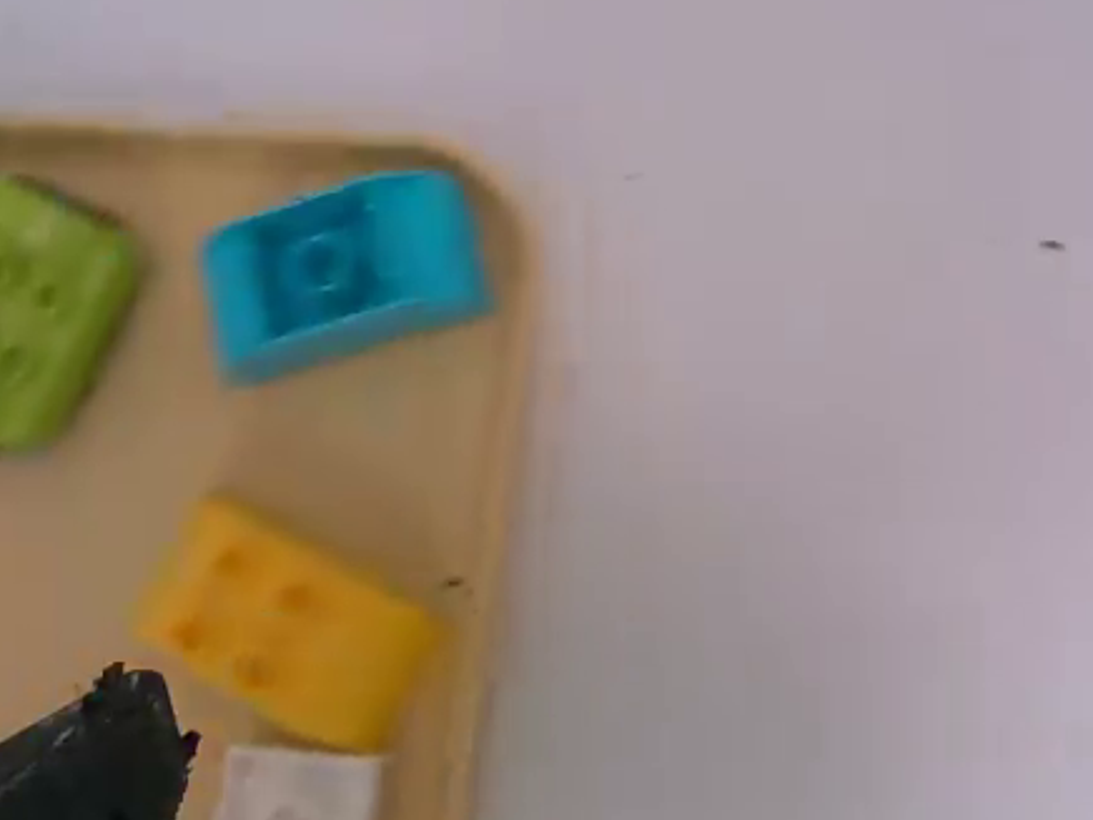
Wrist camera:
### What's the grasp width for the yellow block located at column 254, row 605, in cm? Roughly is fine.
I'd estimate 3 centimetres.

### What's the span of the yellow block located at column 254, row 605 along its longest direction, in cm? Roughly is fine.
6 centimetres, roughly.

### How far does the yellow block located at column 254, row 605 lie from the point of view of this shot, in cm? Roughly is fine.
Roughly 21 centimetres.

